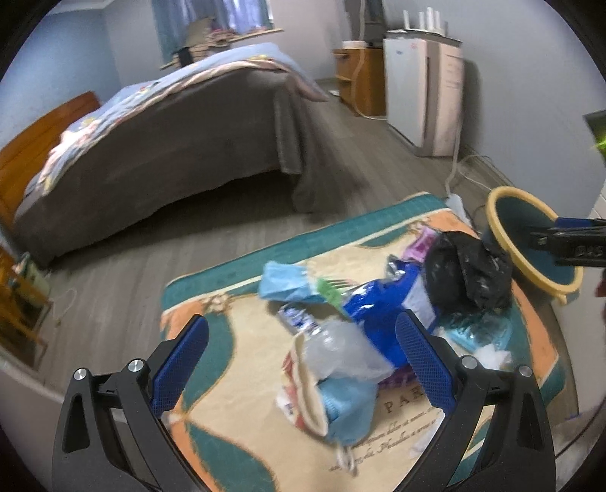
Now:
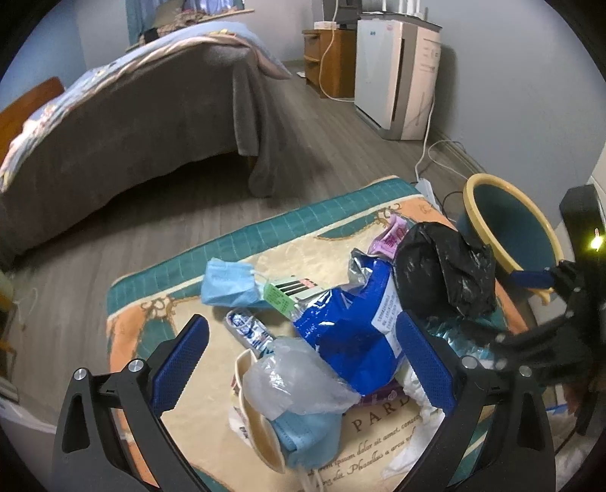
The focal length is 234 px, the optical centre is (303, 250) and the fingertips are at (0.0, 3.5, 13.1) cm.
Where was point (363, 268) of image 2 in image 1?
[397, 271]
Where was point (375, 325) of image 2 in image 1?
[406, 305]
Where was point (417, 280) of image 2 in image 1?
[442, 279]
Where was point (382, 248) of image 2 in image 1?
[413, 255]
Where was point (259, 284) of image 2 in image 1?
[310, 282]
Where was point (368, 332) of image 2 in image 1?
[400, 310]
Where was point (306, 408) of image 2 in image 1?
[351, 370]
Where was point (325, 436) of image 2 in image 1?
[361, 407]
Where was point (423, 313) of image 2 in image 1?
[447, 308]
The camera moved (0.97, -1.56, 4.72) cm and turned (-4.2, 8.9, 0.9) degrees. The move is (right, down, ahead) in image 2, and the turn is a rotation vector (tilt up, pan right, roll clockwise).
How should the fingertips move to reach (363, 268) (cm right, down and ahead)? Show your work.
Same point in image 1: (397, 271)
Lens distortion: small
With the camera's turn undone = (397, 271) rotated by (4.2, -8.9, -0.9) degrees = (357, 252)
Parallax in y = 252 − 268 = -16 px
Pixels from centre = 252 − 250 = 2 px
Depth = (focal length × move down − pixels from centre × move ahead) ÷ parallax = (234 × (-1.56) − 2 × 4.72) ÷ (-16) = (-365.04 − 9.44) ÷ (-16) = -374.48 ÷ (-16) = 23.4 cm
Right of the camera = (x − centre x) × depth ÷ focal length = (363 − 303) × 23.4 ÷ 234 = 6.0 cm
Down from the camera = (y − centre y) × depth ÷ focal length = (268 − 250) × 23.4 ÷ 234 = 1.8 cm
From the fingertips = (right, down, depth) − fingertips = (6.0, 1.8, 23.4) − (0.0, 3.5, 13.1) = (6.0, -1.7, 10.3) cm
If I closed now, would that point be between the fingertips? no
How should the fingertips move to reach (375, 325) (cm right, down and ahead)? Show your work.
Same point in image 1: (406, 305)
Lens distortion: small
With the camera's turn undone = (406, 305) rotated by (4.2, -8.9, -0.9) degrees = (365, 284)
Parallax in y = 284 − 325 = -41 px
Pixels from centre = 284 − 250 = 34 px
Depth = (focal length × move down − pixels from centre × move ahead) ÷ parallax = (234 × (-1.56) − 34 × 4.72) ÷ (-41) = (-365.04 − 160.48) ÷ (-41) = -525.52 ÷ (-41) = 12.8 cm
Right of the camera ≈ 4.2 cm
Down from the camera ≈ 4.5 cm
From the fingertips = (right, down, depth) − fingertips = (4.2, 4.5, 12.8) − (0.0, 3.5, 13.1) = (4.2, 1.0, -0.3) cm
If I closed now, would that point be between the fingertips? maybe
